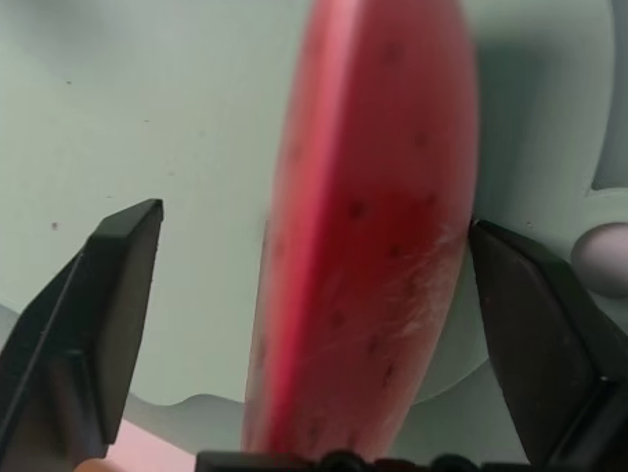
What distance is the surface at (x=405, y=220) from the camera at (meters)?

That's 0.099 m.

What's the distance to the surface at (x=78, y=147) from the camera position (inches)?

Maybe 7.0 in.

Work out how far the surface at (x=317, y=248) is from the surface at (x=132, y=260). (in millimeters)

About 37 mm apart.

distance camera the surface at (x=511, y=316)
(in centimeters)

It's about 11.0 cm away.

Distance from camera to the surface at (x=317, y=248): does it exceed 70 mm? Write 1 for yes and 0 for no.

1

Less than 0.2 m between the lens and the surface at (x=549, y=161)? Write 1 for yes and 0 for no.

1

